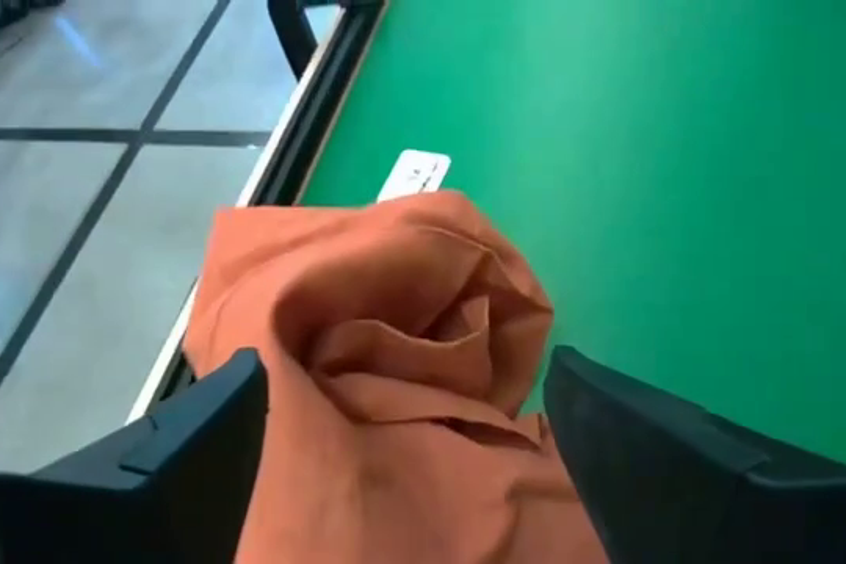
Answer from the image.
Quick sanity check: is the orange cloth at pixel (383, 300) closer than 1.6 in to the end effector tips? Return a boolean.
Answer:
false
